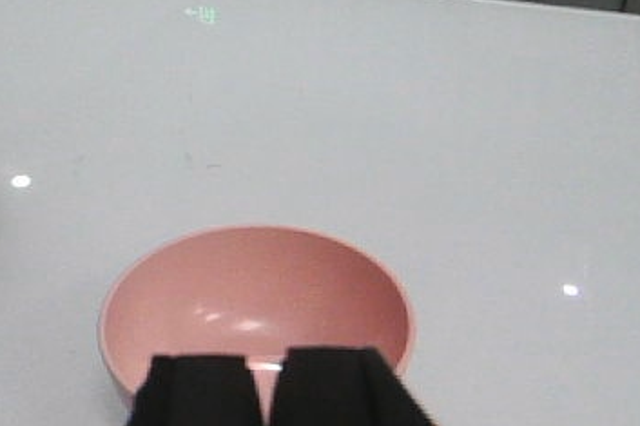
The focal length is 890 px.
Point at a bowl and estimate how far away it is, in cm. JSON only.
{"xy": [236, 290], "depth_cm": 43.6}
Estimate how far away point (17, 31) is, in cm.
80.8
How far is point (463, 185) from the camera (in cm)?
58.0
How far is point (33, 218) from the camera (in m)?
0.546
